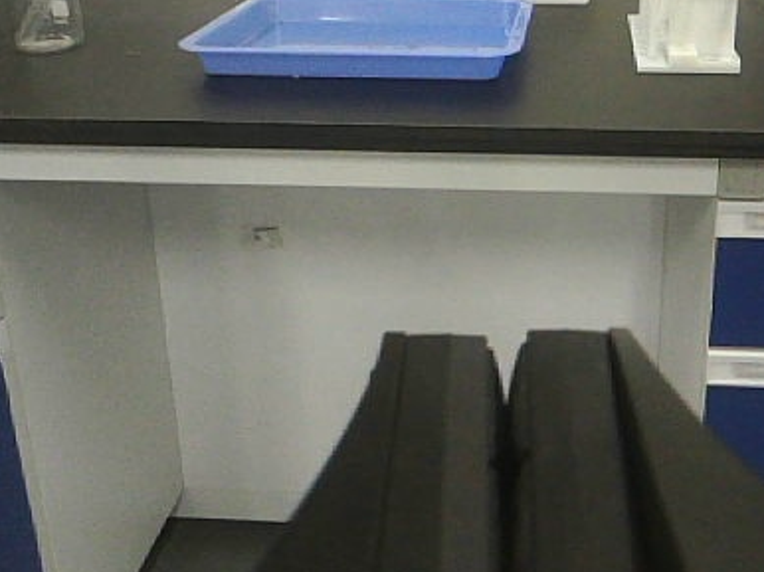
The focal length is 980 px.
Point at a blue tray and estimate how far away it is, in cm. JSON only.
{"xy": [489, 34], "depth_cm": 108.9}
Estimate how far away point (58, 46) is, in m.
1.02
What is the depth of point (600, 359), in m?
0.11
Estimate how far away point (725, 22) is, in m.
0.94
